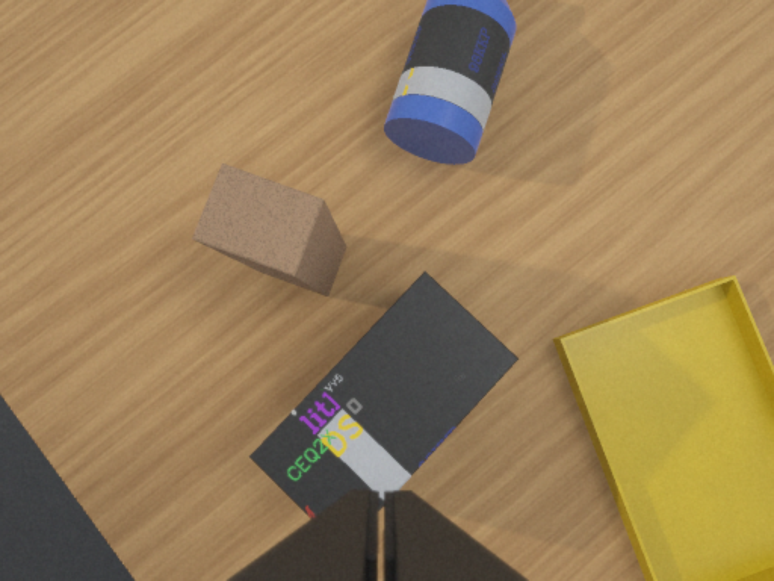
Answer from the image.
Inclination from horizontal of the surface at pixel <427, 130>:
90 deg
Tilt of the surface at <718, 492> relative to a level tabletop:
0 deg
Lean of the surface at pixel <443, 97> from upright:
88 deg
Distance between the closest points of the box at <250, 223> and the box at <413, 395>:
39 mm
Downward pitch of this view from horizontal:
85 deg
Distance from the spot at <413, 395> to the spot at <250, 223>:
111 mm
